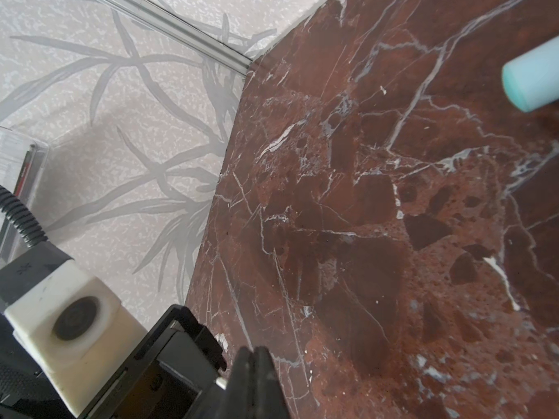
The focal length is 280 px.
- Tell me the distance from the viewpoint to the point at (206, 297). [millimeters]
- 488 millimetres
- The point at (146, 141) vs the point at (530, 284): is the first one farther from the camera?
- yep
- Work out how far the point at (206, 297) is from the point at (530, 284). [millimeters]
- 437 millimetres
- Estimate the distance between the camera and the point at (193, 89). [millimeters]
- 622 millimetres
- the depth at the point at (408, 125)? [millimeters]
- 229 millimetres
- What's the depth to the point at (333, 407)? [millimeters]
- 223 millimetres
